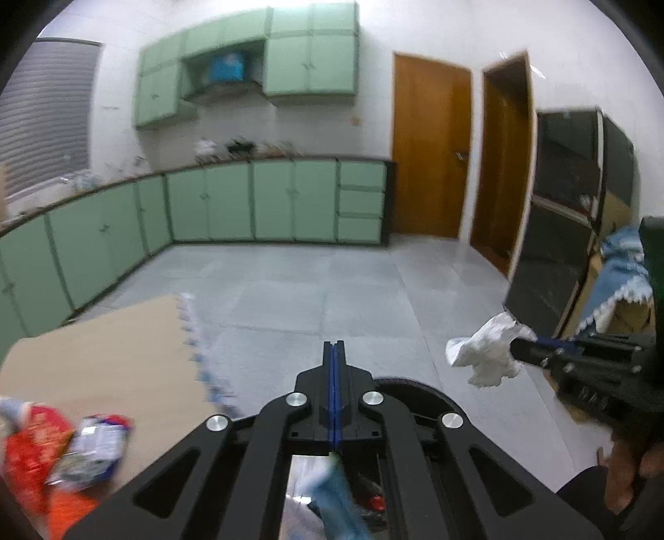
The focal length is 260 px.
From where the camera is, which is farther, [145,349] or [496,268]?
[496,268]

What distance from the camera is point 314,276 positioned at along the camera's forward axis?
5.644 feet

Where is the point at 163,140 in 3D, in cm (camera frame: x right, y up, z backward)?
(-201.3, 169.9, -217.3)

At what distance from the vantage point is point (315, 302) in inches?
56.19

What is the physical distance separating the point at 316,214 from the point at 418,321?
126.3 centimetres

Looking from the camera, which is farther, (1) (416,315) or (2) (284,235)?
(2) (284,235)

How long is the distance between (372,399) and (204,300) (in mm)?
1536

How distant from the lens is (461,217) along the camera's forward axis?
2.55 metres

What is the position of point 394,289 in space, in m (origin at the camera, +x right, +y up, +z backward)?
(0.388, -0.043, -1.578)

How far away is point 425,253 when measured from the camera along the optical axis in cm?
219.9

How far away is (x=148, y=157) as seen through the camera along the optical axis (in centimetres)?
209.3

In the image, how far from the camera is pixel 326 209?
81.02 inches

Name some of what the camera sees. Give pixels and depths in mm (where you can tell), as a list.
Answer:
- bin [415, 389]: 535 mm
- grey tiled floor [332, 283]: 1630 mm
- blue cloth [623, 274]
- paper [486, 353]: 166 mm
- blue-green wrapper [336, 494]
- wooden door [432, 146]: 2224 mm

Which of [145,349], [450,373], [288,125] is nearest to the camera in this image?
[145,349]

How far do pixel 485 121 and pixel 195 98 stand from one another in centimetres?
295.6

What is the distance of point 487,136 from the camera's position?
201.2 centimetres

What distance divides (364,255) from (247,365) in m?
1.39

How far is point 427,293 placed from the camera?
1556 mm
